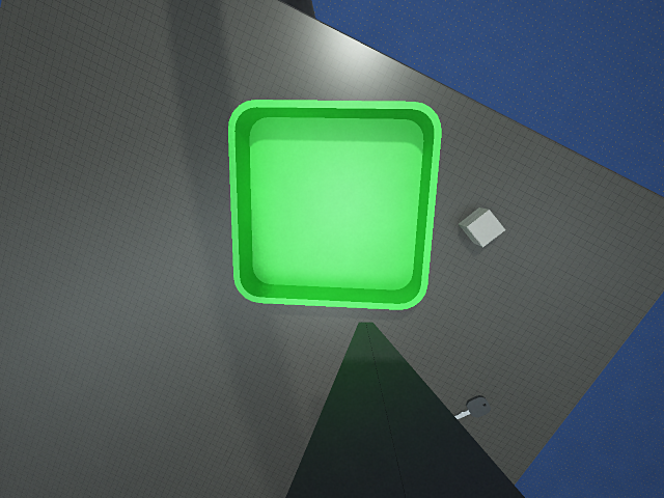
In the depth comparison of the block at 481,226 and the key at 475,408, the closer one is the block.
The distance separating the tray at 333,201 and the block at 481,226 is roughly 16 centimeters.
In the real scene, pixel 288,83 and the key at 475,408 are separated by 44 centimeters, point to point.
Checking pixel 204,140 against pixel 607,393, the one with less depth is pixel 204,140.
